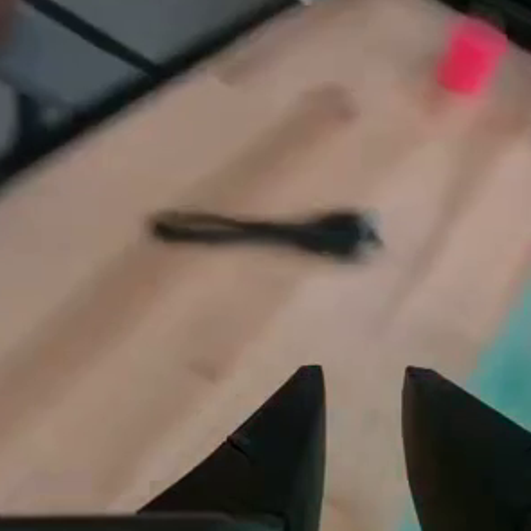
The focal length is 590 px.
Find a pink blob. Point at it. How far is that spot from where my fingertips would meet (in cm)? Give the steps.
Where the fingertips would meet: pixel (376, 396), depth: about 10.9 cm
Pink blob: pixel (470, 56), depth: about 40.7 cm
Ahead = object depth - fingertip depth = 40.7 - 10.9 = 29.8 cm
Right of the fingertips: about 9.5 cm
Down from the fingertips: about -18.5 cm
Straight-line distance = sqrt(ahead^2 + right^2 + down^2) = sqrt(29.8^2 + 9.5^2 + (-18.5)^2) = 36.3 cm
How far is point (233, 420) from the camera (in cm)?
24.3
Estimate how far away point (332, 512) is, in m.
0.231
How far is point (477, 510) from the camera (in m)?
0.072
